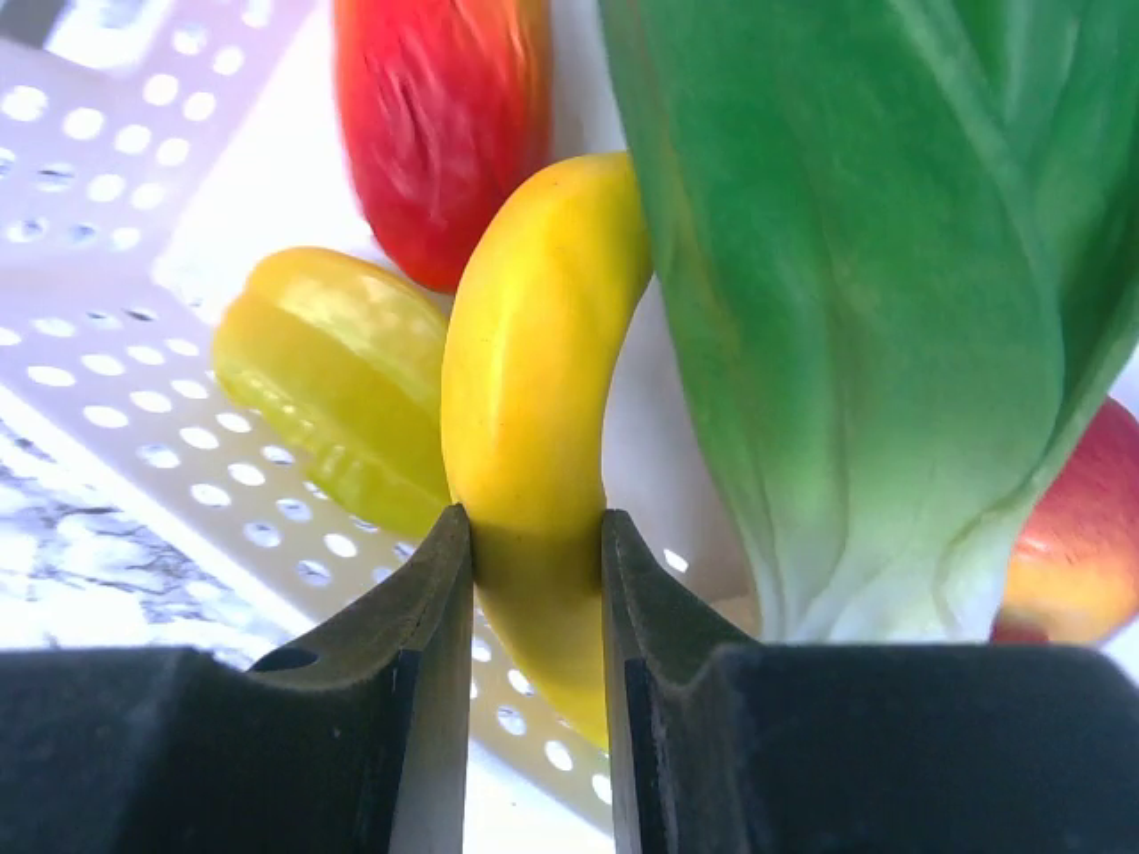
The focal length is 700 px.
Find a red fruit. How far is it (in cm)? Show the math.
Pixel: (440, 79)
Edge pixels: (346, 145), (549, 145)
Apparent size = 549 - 346 = 203 px
Real size ≈ 5.1 cm
Depth = focal length × real size / apparent size = 700 × 5.1 / 203 = 17.6 cm
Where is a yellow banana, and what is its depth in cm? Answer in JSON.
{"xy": [556, 276], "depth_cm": 11.9}
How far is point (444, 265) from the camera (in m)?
0.179
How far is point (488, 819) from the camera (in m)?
0.260
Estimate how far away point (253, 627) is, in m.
0.249
